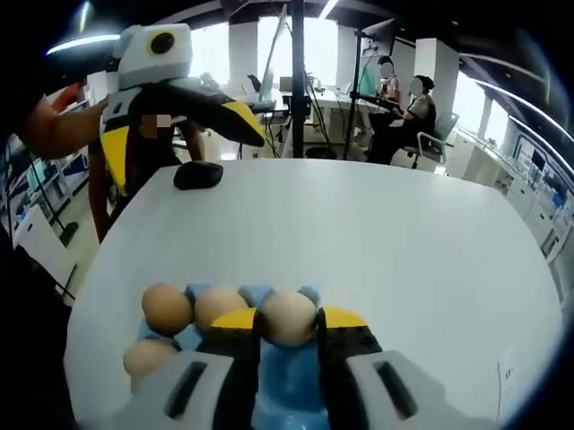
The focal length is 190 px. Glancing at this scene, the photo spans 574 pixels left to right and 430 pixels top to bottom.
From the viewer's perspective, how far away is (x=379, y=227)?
238mm

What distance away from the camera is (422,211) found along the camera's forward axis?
26.7cm

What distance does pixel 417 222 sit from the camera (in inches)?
9.71

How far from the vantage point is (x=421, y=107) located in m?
1.235

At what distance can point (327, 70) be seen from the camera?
2.871 metres

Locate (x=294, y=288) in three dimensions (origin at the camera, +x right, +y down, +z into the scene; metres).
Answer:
(0.004, 0.065, 0.174)

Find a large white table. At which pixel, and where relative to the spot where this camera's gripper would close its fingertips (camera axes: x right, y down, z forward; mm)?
(404, 243), offset (139, -25, 88)

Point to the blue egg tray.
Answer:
[291,394]

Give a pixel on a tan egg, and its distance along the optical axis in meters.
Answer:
(287,312), 0.102 meters

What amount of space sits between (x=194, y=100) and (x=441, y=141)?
1.986m

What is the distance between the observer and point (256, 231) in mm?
229

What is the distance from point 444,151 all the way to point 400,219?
1.836 meters

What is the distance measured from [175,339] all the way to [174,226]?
0.174m

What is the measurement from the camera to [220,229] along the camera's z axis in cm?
22.9

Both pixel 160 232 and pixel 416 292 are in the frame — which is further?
pixel 160 232

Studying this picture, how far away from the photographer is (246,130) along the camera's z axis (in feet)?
0.398

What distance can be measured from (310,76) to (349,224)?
2.934 metres

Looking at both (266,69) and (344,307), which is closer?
(344,307)

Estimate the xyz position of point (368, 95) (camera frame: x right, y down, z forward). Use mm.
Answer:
(614, -986, 1150)

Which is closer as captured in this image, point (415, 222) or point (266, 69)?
point (415, 222)
